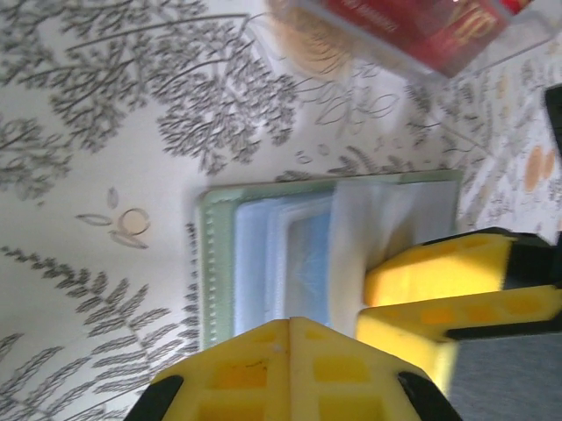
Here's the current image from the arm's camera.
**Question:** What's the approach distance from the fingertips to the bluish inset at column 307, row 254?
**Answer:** 41 millimeters

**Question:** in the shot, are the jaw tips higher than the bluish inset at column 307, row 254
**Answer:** no

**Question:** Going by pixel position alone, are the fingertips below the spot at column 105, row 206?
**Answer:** yes

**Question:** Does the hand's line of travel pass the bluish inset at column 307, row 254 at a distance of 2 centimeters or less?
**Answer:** yes

